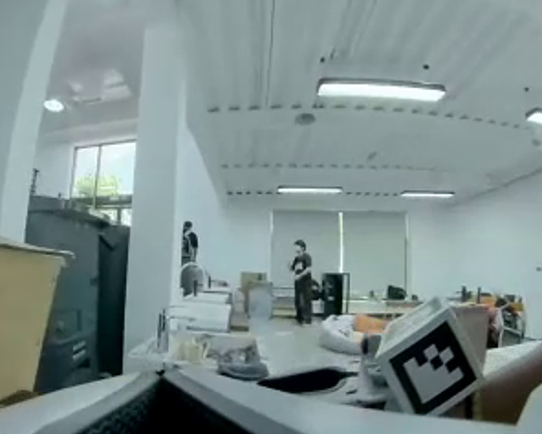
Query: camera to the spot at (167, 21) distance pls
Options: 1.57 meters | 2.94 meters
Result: 1.57 meters
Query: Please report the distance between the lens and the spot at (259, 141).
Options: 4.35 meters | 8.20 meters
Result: 4.35 meters
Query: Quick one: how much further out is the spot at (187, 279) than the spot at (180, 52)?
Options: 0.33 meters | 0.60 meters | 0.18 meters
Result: 0.60 meters
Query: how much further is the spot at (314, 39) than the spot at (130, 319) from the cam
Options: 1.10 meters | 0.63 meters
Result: 1.10 meters
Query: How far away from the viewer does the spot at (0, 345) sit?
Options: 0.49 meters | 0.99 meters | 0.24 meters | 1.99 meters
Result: 0.24 meters
